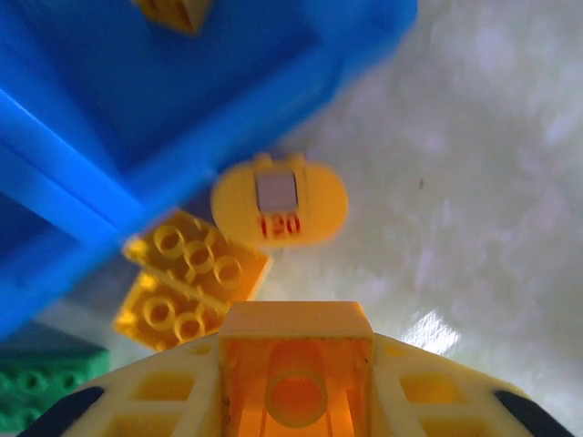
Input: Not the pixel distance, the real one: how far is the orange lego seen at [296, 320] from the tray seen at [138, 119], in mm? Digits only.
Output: 163
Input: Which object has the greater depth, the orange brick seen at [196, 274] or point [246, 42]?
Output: point [246, 42]
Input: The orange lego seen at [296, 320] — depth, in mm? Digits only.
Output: 78
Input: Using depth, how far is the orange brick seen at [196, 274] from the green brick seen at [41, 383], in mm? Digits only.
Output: 84
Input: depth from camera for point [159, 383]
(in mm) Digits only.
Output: 71
